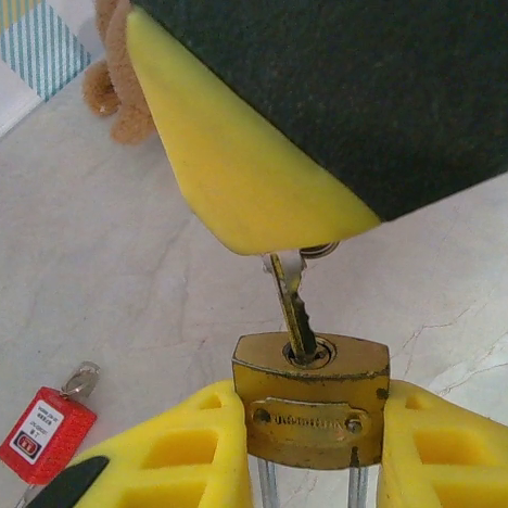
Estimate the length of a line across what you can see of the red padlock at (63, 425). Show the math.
Actual size ≈ 4.1 cm
Edge pixels: (31, 402), (83, 439)
Apparent size = √((83 - 31)² + (439 - 402)²) = 64 px
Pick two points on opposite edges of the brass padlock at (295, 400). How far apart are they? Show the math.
Actual size ≈ 2.8 cm
Edge pixels: (242, 398), (385, 404)
Apparent size = √((385 - 242)² + (404 - 398)²) = 143 px
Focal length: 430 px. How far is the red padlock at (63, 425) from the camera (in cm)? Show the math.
Distance = focal length × actual size / apparent size = 430 × 4.1 / 64 = 27.5 cm
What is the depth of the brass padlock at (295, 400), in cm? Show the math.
Distance = focal length × actual size / apparent size = 430 × 2.8 / 143 = 8.4 cm
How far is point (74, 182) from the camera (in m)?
0.424
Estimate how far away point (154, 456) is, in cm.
6.9
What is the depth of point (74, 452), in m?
0.267
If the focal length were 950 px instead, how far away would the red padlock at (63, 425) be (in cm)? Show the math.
Distance = focal length × actual size / apparent size = 950 × 4.1 / 64 = 60.9 cm
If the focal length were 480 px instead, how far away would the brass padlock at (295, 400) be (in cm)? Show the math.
Distance = focal length × actual size / apparent size = 480 × 2.8 / 143 = 9.4 cm
